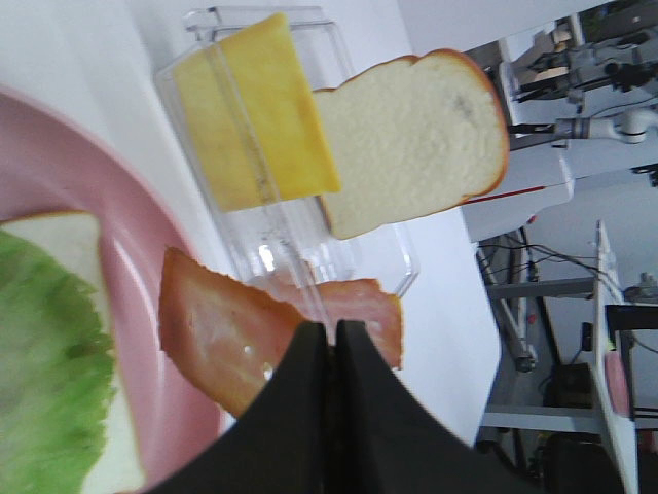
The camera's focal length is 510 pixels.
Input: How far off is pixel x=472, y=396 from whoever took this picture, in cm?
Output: The camera is 56.4 cm from pixel x=472, y=396.
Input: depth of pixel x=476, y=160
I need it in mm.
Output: Somewhere near 315 mm.
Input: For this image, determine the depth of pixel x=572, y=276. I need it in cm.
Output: It's roughly 281.2 cm from the lens.
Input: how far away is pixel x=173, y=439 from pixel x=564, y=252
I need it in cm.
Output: 303.8 cm or so.
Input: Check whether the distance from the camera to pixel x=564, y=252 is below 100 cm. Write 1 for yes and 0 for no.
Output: 0
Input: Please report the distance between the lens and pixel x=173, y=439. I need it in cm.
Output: Its depth is about 21.7 cm.
